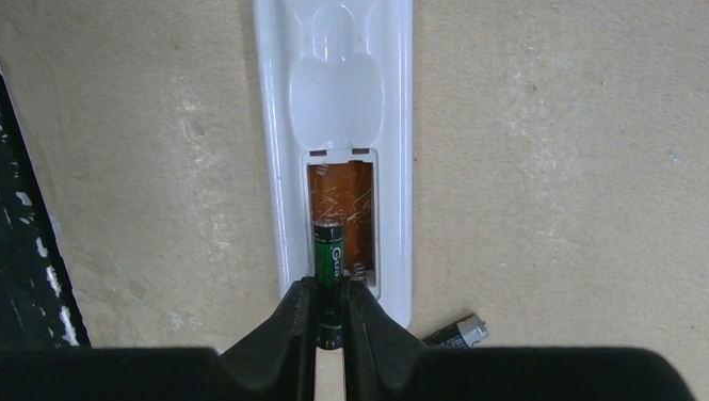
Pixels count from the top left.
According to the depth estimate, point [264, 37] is 0.141 m from the camera.
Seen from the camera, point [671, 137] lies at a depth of 0.173 m.
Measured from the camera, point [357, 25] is 0.138 m away.
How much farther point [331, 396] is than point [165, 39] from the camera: 0.054 m.
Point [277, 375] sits 0.064 m from the camera.
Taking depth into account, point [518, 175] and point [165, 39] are 0.135 m apart.
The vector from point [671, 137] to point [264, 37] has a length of 0.150 m.
